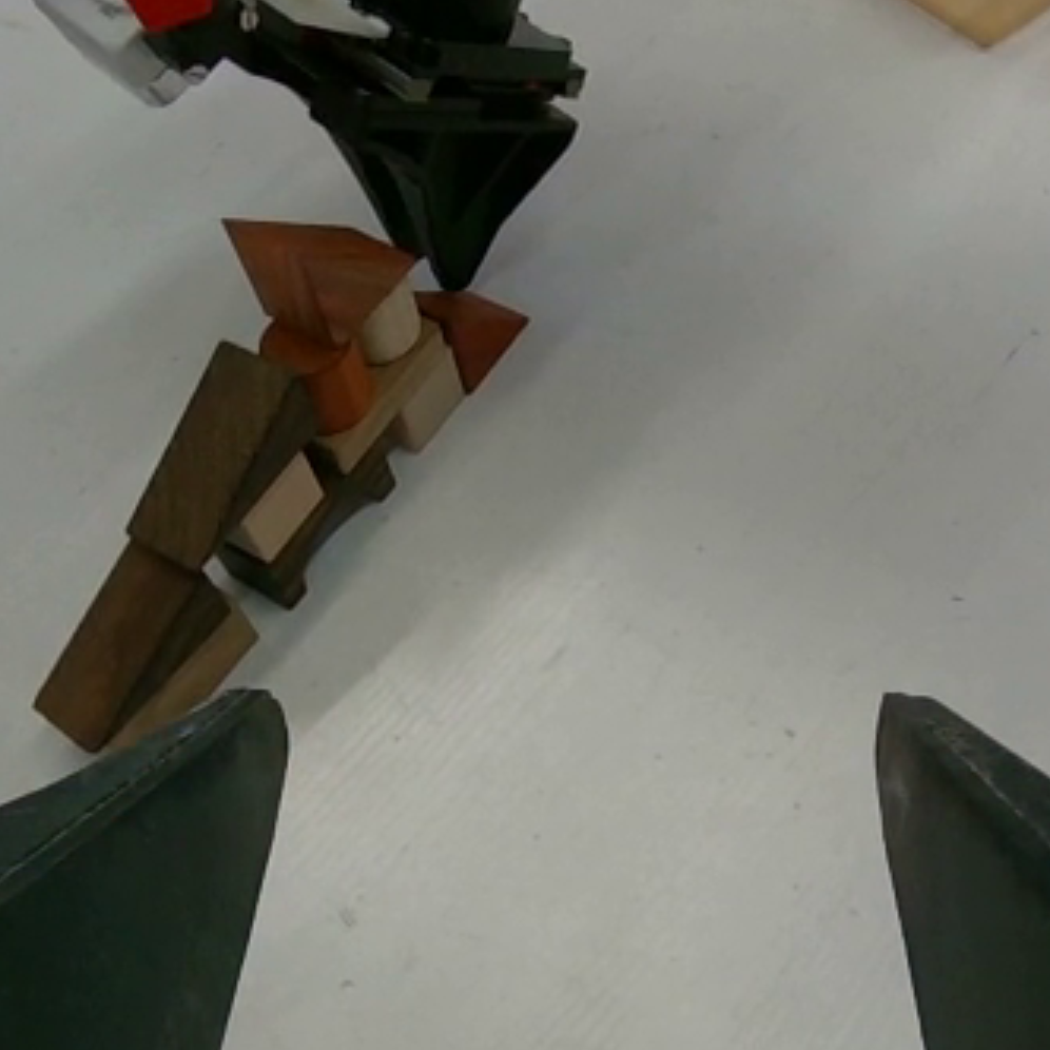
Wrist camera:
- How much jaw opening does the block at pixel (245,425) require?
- 1.3 inches
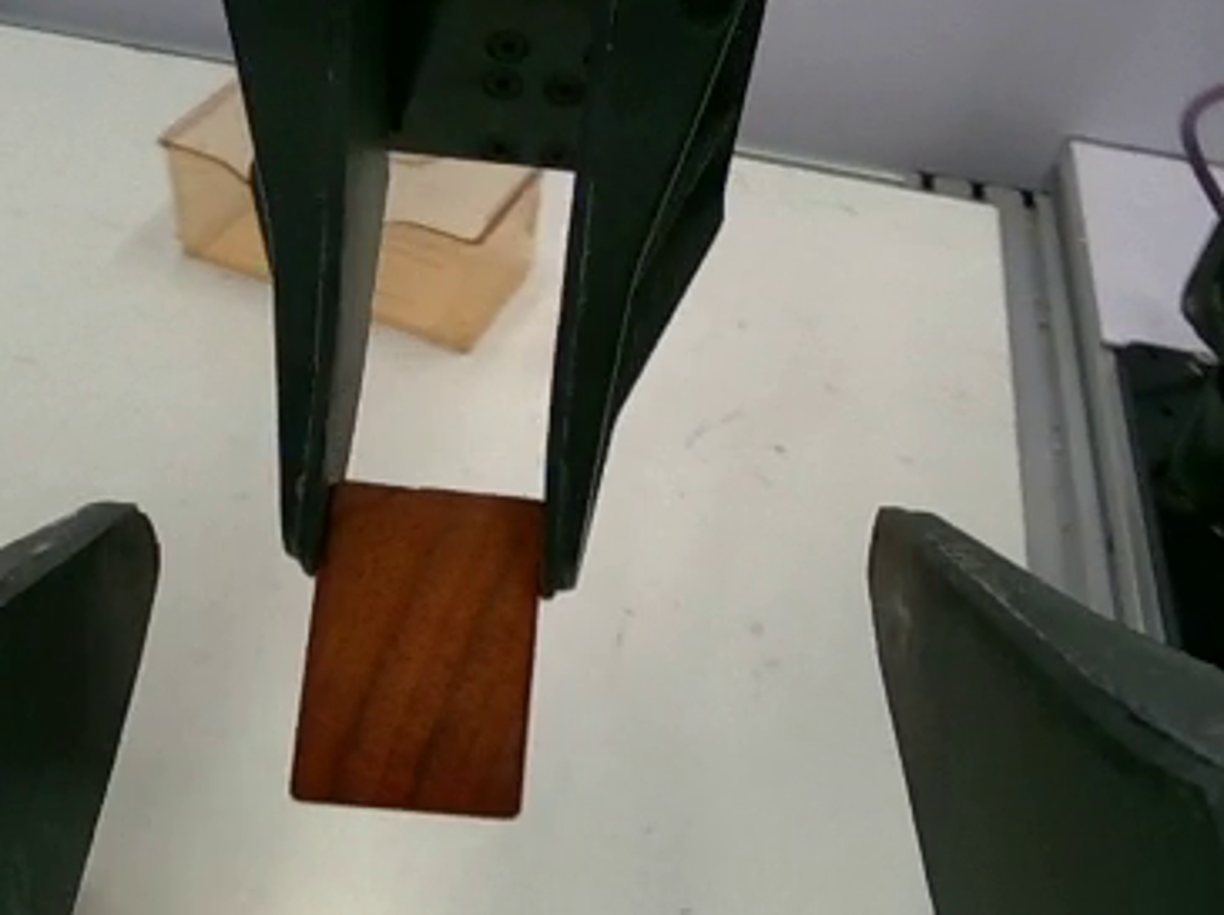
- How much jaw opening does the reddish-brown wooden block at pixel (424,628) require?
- 1.2 inches
